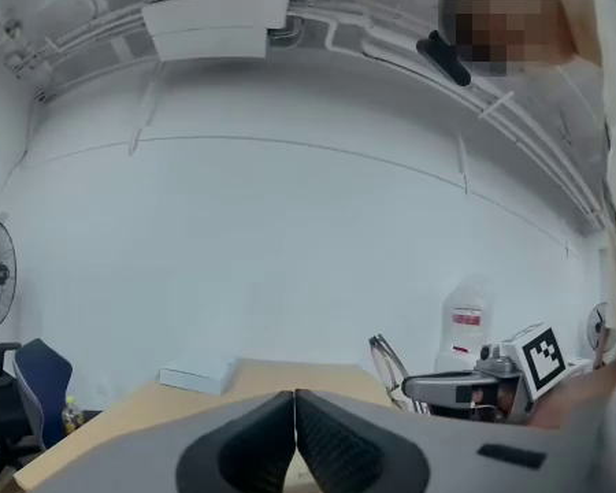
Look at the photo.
How far back from the lens is the surface at (290, 370)? Use centimeters. Don't use digits.
ninety centimetres
Say which is more distant from the camera: the surface at (371, 119) or the surface at (138, 411).
the surface at (371, 119)
So how far away from us is the surface at (344, 184) in this picture? Use centimeters. Don't use digits.
one hundred thirty-two centimetres
Report the depth value at the surface at (462, 277). Use centimeters. Don't use digits.
one hundred thirty-four centimetres
Is the surface at (301, 377) nearer than 200 centimetres to the camera or not?
yes
The surface at (108, 312) — depth? Use centimeters. Don't use digits.
eighty-nine centimetres
